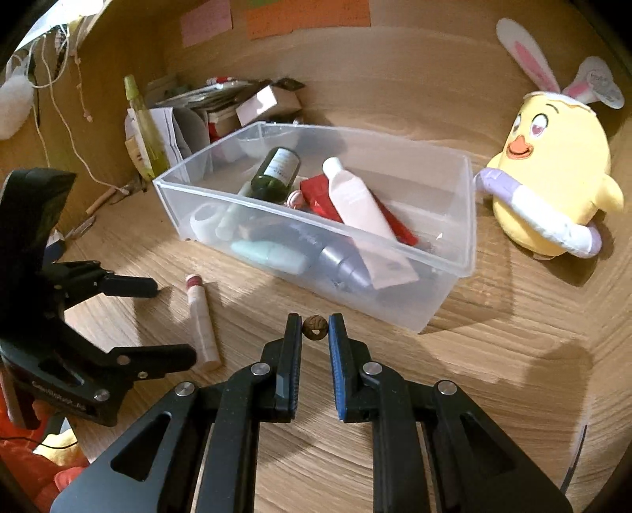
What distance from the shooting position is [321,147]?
0.839 ft

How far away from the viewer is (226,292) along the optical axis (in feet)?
0.624

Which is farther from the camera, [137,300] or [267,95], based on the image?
[267,95]

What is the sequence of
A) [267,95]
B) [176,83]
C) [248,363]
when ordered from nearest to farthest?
[248,363] → [267,95] → [176,83]

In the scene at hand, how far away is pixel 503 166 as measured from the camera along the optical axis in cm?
17.2

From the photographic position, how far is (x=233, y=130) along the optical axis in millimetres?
330

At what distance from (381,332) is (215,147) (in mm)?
242

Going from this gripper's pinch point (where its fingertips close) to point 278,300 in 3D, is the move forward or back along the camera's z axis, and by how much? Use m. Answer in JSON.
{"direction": "forward", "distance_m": 0.052}

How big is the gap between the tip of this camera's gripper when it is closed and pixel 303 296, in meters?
0.055

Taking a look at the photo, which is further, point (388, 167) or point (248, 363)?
point (388, 167)

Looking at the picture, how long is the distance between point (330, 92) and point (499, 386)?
397 mm

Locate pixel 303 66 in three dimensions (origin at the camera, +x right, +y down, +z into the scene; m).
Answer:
(-0.012, -0.297, 0.281)

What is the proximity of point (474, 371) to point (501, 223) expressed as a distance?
0.516 ft

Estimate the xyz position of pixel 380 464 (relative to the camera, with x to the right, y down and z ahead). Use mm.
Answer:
(17, 50, 43)

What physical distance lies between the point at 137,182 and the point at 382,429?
0.526 metres

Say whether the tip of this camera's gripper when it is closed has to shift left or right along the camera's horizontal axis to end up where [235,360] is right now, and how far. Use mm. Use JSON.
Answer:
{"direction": "left", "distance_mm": 52}

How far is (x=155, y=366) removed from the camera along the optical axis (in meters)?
0.102

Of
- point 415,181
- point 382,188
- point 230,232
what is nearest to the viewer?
point 230,232

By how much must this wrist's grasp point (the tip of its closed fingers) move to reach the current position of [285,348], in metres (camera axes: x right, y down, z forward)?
(-0.011, -0.003, -0.040)

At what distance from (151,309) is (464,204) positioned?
0.262 m

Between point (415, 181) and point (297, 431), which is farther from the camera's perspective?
point (415, 181)

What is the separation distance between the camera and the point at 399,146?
21.1 centimetres

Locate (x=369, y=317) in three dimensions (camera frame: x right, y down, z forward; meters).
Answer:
(0.041, 0.038, 0.165)

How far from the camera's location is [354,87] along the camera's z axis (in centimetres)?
27.8

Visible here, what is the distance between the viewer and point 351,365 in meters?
0.081

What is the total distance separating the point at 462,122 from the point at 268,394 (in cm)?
35.7

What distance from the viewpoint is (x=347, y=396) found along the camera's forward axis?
0.069m
